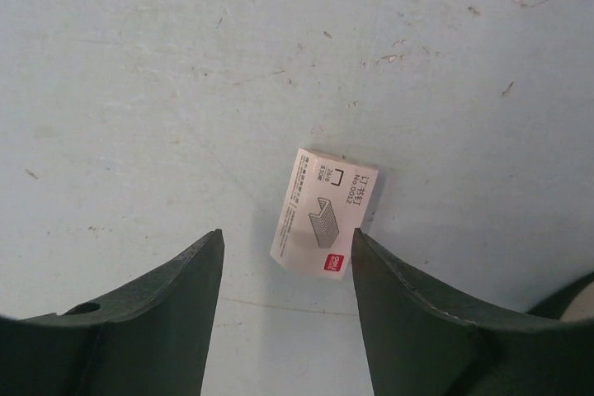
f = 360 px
[request] Which direction, left or right, aligns the end effector with the small white staple box located at (332, 183)?
[reply] right
